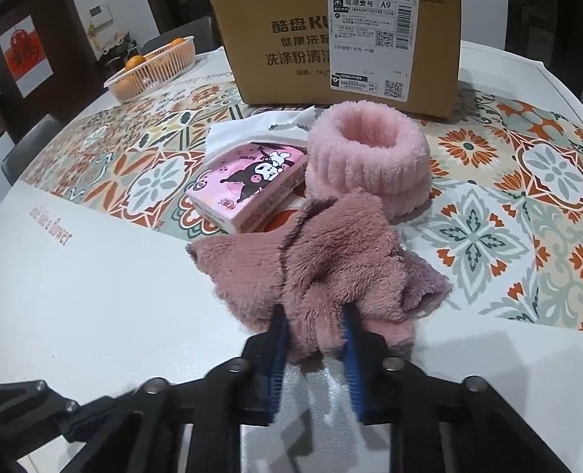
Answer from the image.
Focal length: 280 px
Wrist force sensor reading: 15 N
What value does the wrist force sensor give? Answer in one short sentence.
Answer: The wrist force sensor reads 15 N.
Depth-wise, the fluffy pink headband @ 367,153 or the cardboard box @ 292,50: which comes first? Reply in plain English.
Answer: The fluffy pink headband is nearer.
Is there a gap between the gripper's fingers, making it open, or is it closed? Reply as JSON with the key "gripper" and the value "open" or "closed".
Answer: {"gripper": "open"}
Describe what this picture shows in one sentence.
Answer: A black robot gripper reaches toward a crumpled mauve cloth on a table, with a fluffy pink item, a pink cartoon pack and a brown cardboard box behind it.
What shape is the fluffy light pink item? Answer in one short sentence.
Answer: It is shaped like a ring.
Next: pixel 274,61 or the fuzzy mauve cloth @ 337,262, which is closer to the camera? Reply in plain English.
Answer: The closer one is the fuzzy mauve cloth @ 337,262.
